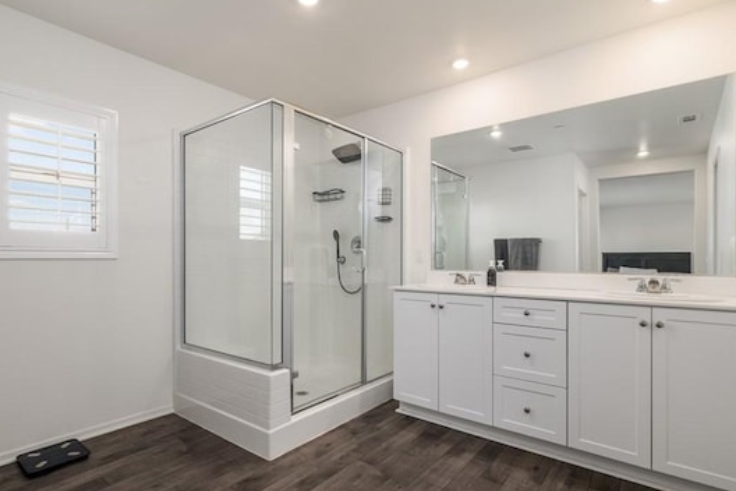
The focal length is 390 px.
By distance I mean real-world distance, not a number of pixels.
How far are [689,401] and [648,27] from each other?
6.86ft

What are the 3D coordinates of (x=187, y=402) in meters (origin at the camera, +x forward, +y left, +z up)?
(2.69, 1.29, -1.12)

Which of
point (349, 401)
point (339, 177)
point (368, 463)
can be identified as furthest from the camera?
point (339, 177)

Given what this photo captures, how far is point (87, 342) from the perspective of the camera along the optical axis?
2.37m

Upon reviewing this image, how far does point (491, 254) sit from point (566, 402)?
1.14 meters

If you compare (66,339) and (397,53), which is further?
(397,53)

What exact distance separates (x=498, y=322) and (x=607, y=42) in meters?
1.87

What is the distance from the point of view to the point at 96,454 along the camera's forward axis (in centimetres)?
215

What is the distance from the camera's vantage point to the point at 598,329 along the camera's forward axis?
6.99 ft

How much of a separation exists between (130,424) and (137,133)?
2023mm

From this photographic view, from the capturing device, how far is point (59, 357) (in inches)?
88.5

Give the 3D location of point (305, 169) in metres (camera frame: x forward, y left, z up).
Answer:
(2.88, 0.46, 0.55)

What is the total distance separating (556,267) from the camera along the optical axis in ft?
9.06

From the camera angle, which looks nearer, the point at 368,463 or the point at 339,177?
the point at 368,463

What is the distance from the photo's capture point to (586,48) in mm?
2693

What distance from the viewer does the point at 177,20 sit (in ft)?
7.58

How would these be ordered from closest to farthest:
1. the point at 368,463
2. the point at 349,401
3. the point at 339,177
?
the point at 368,463, the point at 349,401, the point at 339,177

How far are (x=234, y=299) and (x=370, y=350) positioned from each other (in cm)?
118

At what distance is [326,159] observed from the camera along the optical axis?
311cm

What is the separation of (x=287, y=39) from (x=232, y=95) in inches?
39.2

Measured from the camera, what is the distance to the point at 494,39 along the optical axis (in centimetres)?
261

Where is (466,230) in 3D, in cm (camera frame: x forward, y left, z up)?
(312, -75, 11)

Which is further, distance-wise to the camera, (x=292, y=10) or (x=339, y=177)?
(x=339, y=177)
